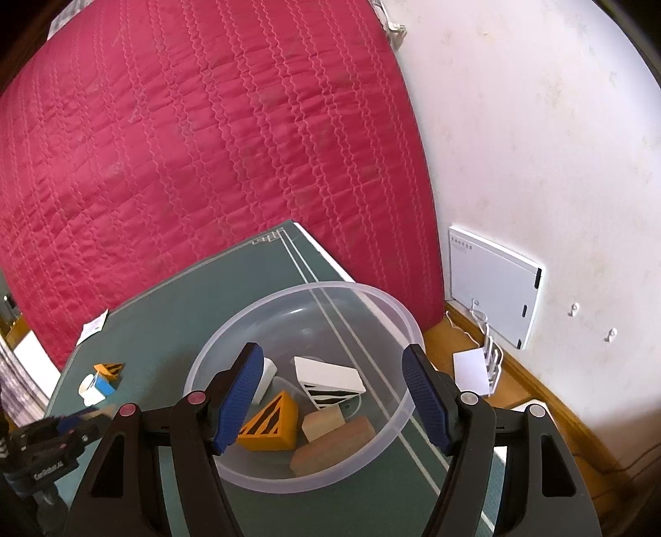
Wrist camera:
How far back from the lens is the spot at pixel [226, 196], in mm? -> 622mm
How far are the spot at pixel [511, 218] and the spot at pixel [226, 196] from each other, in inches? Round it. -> 31in
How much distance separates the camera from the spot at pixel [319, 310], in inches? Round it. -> 12in
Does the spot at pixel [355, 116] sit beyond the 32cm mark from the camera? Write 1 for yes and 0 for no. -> 1
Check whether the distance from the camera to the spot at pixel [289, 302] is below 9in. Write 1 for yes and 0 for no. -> 0
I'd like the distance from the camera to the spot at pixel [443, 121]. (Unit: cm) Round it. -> 61cm
